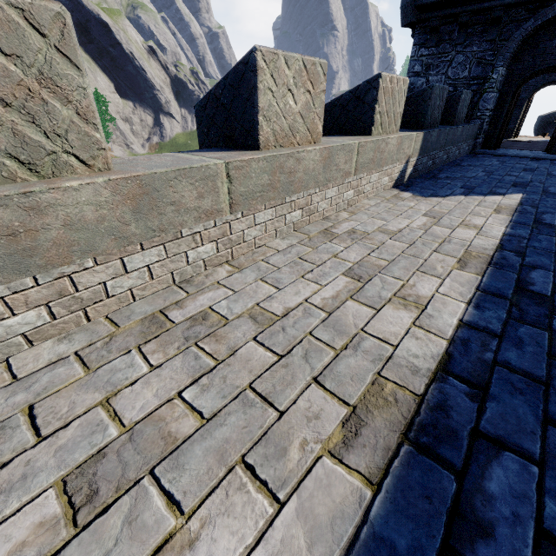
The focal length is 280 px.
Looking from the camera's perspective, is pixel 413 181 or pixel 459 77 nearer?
pixel 413 181

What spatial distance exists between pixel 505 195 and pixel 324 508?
267 inches

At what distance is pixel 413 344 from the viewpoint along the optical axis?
2.04 m

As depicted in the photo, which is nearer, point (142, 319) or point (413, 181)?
point (142, 319)

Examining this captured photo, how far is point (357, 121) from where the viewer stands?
5285 millimetres

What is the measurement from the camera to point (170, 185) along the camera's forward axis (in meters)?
2.35

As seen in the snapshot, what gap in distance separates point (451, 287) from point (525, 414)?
54.2 inches

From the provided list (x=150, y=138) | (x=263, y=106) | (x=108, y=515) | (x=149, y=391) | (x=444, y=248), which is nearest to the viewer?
(x=108, y=515)

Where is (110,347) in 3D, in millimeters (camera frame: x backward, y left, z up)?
(-2029, 1221, -504)

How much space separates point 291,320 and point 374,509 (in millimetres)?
1298

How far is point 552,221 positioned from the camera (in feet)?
14.3

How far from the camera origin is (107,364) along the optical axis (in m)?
1.87

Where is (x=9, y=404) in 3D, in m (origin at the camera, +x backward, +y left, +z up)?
(-1.60, 1.55, -0.73)

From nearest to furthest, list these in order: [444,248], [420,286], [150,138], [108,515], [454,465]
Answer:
[108,515] → [454,465] → [420,286] → [444,248] → [150,138]

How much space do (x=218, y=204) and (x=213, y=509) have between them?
2372 mm

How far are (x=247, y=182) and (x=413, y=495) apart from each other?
2798 mm

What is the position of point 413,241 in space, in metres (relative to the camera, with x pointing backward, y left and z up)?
(-3.69, -1.79, 0.49)

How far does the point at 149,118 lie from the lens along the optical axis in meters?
76.9

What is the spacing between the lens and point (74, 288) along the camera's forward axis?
81.7 inches

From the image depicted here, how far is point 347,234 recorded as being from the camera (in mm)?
3908

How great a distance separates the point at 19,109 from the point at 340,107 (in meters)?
5.15

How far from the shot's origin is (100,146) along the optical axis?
2.11 meters

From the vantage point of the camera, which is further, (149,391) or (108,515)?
(149,391)
